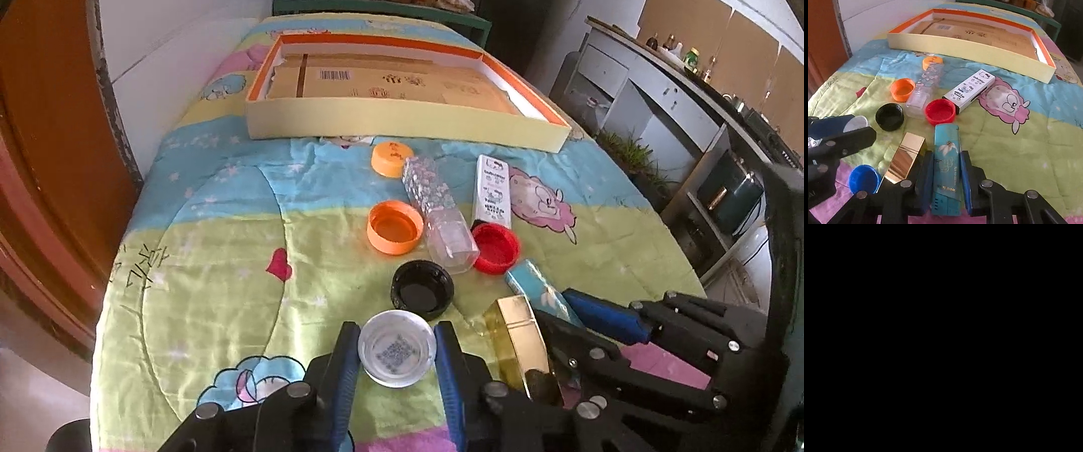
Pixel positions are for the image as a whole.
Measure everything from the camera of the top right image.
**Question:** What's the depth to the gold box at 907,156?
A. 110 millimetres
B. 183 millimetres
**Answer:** A

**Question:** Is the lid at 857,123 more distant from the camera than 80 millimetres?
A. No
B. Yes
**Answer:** B

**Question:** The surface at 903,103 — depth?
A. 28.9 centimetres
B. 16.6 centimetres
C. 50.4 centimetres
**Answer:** B

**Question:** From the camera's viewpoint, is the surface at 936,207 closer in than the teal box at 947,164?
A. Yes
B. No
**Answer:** A

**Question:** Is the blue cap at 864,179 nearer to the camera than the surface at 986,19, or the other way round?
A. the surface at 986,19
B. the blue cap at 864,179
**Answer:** B

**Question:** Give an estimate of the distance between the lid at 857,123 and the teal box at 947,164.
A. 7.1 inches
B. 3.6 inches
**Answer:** B

